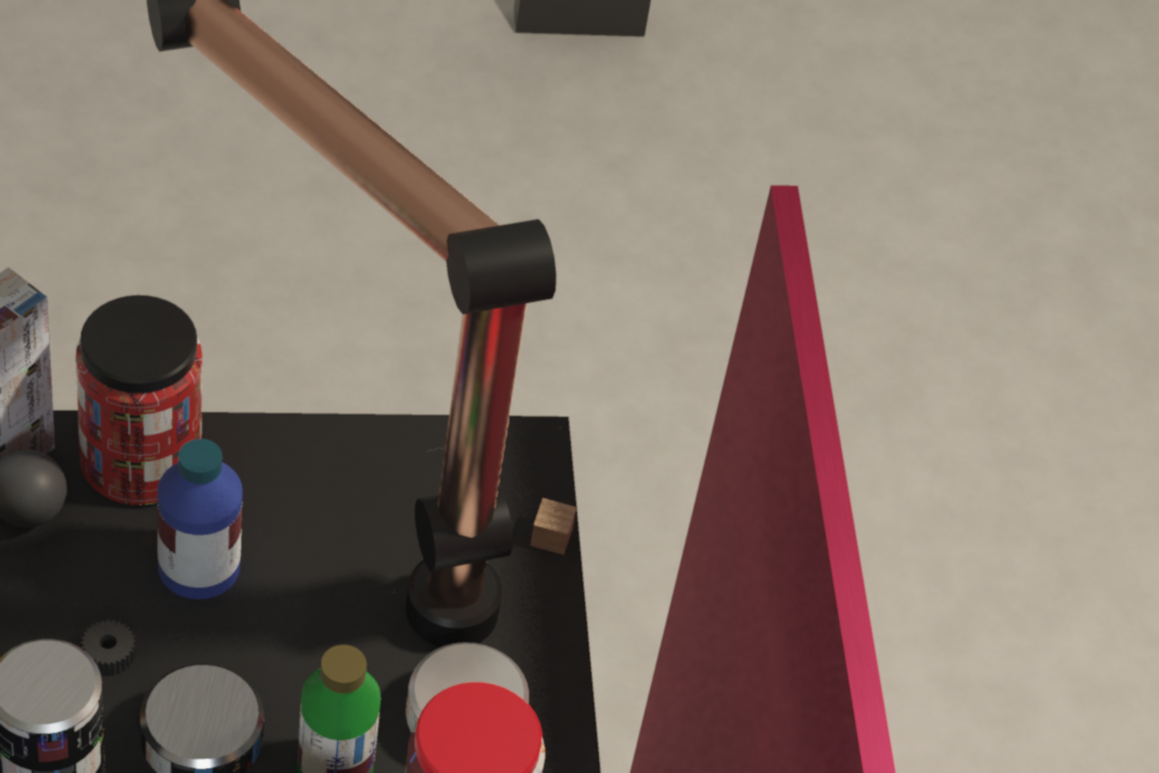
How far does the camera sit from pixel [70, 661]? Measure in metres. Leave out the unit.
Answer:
1.85
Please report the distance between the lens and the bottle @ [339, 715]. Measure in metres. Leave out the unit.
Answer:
1.86
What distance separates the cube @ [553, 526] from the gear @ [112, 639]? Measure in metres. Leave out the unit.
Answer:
0.33
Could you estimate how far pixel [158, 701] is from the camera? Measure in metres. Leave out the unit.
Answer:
1.93
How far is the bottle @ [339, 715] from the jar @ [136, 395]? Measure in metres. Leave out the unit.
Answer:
0.29
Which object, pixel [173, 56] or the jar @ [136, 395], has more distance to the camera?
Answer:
pixel [173, 56]
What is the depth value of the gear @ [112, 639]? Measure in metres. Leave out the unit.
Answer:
1.99
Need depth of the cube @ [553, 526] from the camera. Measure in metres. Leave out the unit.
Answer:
2.07
